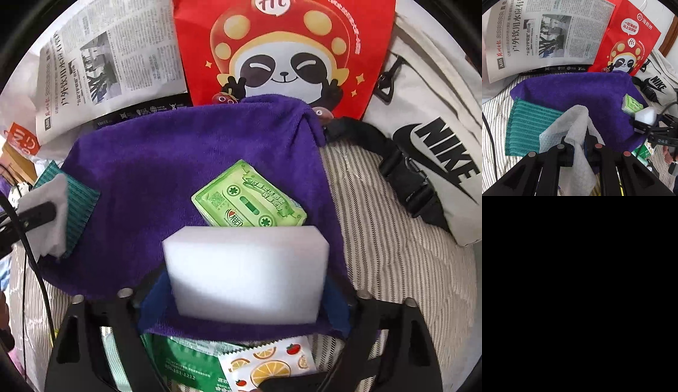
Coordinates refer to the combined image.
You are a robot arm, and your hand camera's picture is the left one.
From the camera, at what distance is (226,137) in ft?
0.636

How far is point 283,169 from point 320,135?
0.211 feet

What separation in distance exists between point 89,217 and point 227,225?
172 mm

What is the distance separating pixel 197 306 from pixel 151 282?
29 millimetres

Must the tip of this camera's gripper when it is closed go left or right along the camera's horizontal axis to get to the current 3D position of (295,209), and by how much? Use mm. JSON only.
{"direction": "right", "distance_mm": 36}

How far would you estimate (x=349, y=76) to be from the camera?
0.144 metres

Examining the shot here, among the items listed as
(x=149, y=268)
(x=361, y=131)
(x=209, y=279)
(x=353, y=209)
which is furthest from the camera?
(x=361, y=131)

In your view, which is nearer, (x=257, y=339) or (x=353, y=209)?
(x=257, y=339)

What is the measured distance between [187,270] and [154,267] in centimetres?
7.0

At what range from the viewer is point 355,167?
0.185 metres

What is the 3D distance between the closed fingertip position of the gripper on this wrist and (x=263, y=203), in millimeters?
39

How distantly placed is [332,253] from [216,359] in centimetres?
11.3

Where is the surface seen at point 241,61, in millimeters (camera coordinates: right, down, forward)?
(-4, -152, 152)

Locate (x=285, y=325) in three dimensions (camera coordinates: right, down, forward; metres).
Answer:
(0.022, 0.066, 0.085)

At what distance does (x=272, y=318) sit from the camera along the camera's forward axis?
0.085 m

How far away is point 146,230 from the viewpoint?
15.2 cm

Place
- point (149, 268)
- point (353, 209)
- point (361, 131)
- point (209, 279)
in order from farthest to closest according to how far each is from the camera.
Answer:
point (361, 131) > point (353, 209) > point (149, 268) > point (209, 279)

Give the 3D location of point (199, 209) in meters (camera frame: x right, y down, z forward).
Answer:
(-0.033, 0.003, 0.133)

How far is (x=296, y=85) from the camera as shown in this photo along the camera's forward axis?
0.169 meters

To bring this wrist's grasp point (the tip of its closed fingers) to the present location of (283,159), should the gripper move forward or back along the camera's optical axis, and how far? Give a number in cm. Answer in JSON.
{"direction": "forward", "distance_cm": 4.6}

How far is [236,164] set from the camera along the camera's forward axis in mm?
151

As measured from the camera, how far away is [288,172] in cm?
16.7

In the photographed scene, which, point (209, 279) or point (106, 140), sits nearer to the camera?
point (209, 279)

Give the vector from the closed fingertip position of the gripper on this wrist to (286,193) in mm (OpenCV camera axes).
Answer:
(35, -47, 30)

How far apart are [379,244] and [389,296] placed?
52 millimetres

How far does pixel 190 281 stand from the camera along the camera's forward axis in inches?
3.40

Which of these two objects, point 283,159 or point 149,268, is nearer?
point 149,268
